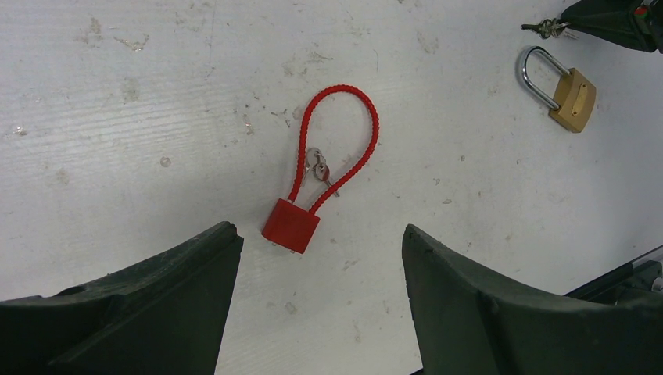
Q1. In this picture, the padlock seen at column 571, row 105 is left of the gripper or right?
A1. Right

Q2. How much more forward travel do the fingers need to be level with the padlock seen at column 571, row 105?
A2. About 22.3 centimetres

Q3. From the tips of the fingers, how far is it to the thin key seen at column 320, row 169?
A3. About 12.4 centimetres

